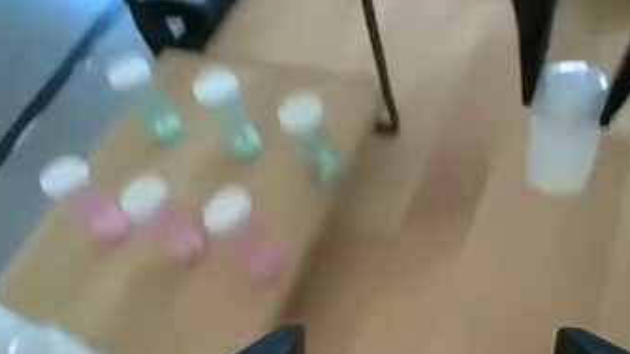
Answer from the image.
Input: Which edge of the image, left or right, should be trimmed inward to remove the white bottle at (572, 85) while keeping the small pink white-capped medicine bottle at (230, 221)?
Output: right
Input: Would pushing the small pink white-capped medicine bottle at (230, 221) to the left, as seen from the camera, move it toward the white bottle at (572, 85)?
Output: no
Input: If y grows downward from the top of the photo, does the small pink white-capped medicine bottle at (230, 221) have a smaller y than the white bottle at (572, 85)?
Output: no
